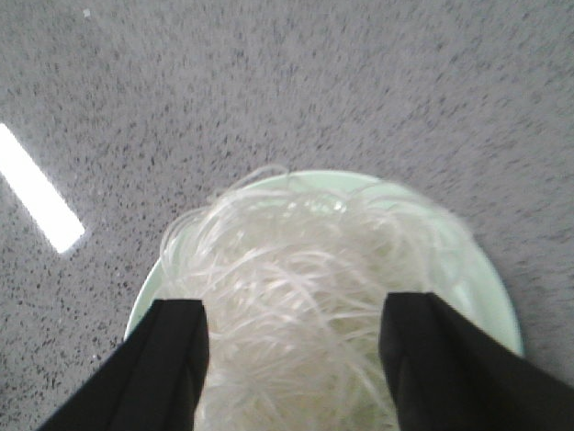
How far away from the viewer does the spot at (x=403, y=400) sit?
About 8.9 cm.

If you stretched a string from the spot at (x=403, y=400) straight to the spot at (x=129, y=113), how long would it be?
About 28.1 cm.

How far away from the viewer does the spot at (x=32, y=152) sit?
About 31.2 cm.

What's the distance from my viewpoint to the spot at (x=251, y=175)?
About 27.8 cm.

